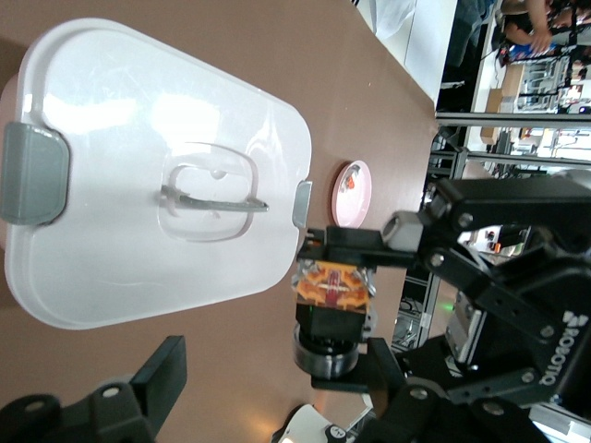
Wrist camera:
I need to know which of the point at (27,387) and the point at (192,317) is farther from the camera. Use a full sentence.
Of the point at (27,387) and the point at (192,317), the more distant from the viewpoint is the point at (192,317).
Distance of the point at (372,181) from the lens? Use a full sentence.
From the viewpoint of this photo, the point at (372,181) is 1.030 m away.
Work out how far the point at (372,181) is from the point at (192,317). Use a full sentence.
The point at (192,317) lies at a distance from the point at (372,181) of about 0.659 m.
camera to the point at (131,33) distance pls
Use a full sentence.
In this image, the depth of the point at (131,33) is roughly 0.267 m.
